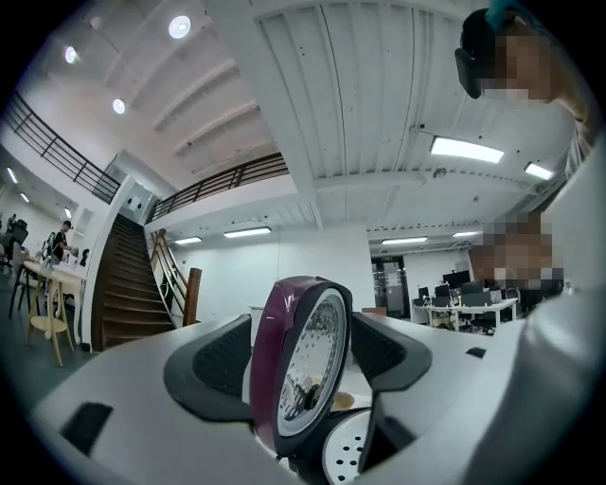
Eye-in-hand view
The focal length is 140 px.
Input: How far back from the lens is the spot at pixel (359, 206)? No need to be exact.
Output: 103 inches
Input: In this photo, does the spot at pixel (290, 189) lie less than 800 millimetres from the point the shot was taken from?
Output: No
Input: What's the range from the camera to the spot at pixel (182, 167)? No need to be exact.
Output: 193 inches
